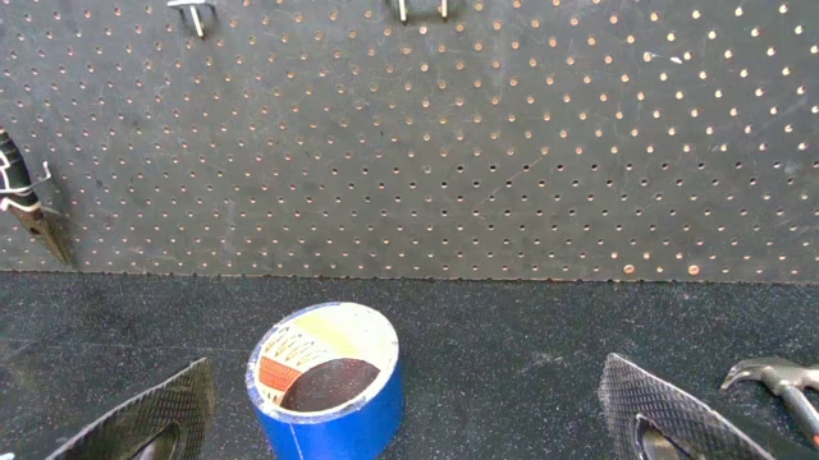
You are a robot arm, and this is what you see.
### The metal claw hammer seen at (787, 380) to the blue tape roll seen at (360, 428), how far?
My estimate is 259 millimetres.

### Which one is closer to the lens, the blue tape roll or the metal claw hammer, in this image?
It's the blue tape roll.

